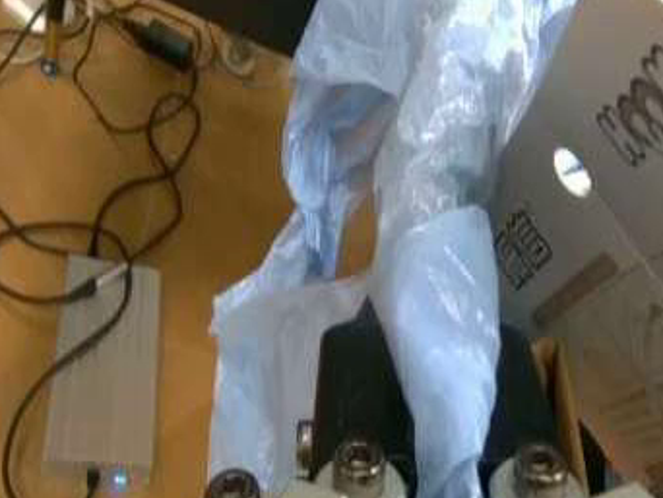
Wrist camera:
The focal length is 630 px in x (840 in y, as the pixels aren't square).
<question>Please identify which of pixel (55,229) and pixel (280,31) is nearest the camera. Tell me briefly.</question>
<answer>Pixel (280,31), by the look of it.</answer>
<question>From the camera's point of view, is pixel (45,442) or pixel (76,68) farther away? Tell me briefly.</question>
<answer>Farther: pixel (76,68)</answer>
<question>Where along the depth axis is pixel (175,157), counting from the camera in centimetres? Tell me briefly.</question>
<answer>About 116.2 cm from the camera.</answer>
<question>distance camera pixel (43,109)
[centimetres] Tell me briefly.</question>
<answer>Pixel (43,109) sits about 110.6 cm away.</answer>
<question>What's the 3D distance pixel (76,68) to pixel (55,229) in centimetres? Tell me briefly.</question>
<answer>Somewhere around 28.7 cm.</answer>
